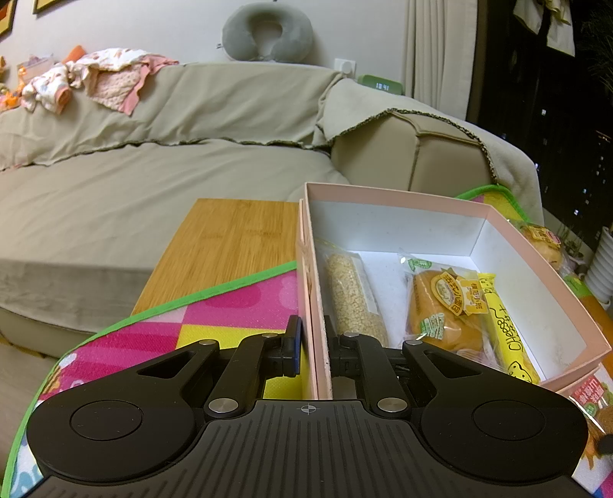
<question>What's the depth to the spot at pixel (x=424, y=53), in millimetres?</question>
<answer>Estimated at 639 millimetres.</answer>
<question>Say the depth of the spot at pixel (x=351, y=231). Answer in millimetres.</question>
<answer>253 millimetres from the camera.</answer>
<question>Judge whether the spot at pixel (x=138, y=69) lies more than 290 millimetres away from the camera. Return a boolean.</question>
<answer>True</answer>
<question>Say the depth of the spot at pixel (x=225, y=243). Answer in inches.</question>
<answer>Maybe 11.2 inches.</answer>
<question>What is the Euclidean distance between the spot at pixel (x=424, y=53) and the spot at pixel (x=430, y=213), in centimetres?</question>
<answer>71.0 centimetres</answer>
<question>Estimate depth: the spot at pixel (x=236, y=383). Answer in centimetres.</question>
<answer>Around 6.6 centimetres.</answer>
